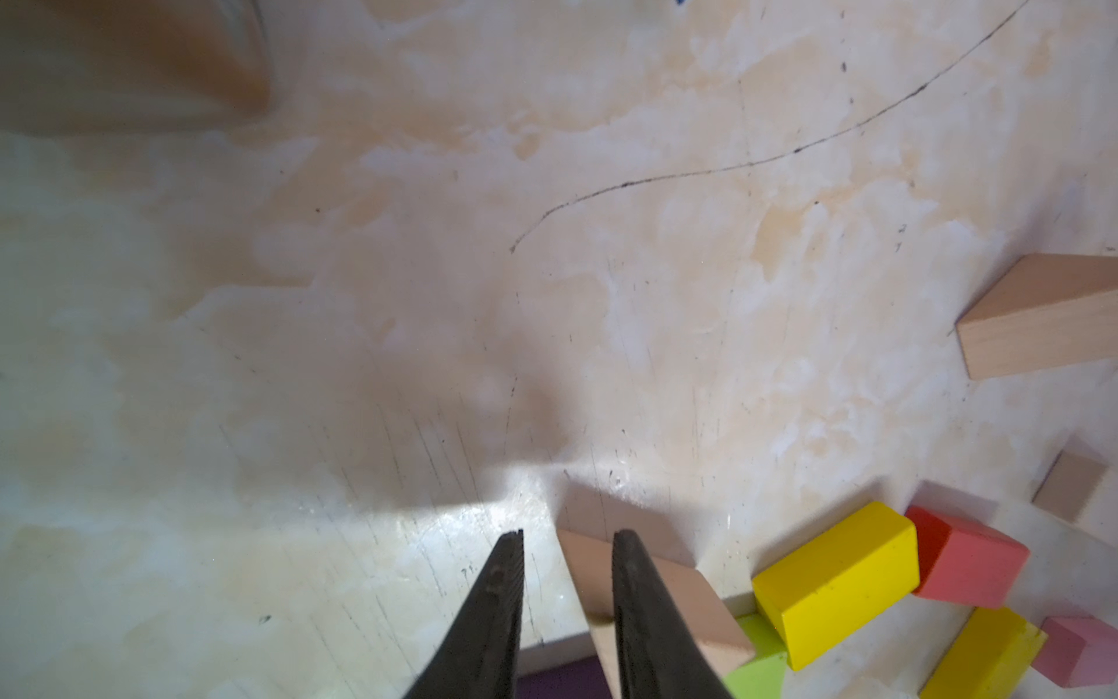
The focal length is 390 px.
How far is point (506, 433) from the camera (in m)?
0.106
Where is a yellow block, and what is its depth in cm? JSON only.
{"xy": [852, 571], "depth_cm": 13.7}
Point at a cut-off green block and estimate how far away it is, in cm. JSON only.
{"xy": [766, 671], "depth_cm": 13.5}
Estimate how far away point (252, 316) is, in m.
0.084
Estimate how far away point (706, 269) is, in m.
0.112
